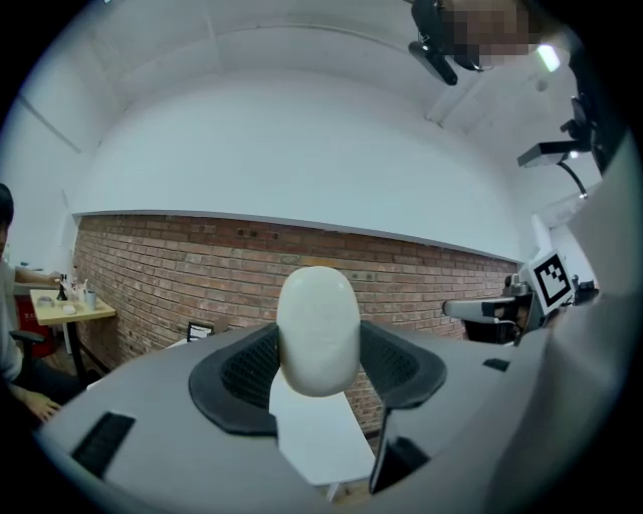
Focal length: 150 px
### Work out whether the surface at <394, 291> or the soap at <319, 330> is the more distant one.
the surface at <394, 291>

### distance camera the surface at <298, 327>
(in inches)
about 3.5 in

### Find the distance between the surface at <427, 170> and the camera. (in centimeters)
about 86.1 cm

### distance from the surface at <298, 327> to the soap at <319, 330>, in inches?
about 0.5 in

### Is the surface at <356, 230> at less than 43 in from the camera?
yes

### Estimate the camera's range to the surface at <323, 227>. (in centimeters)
about 73.2 cm

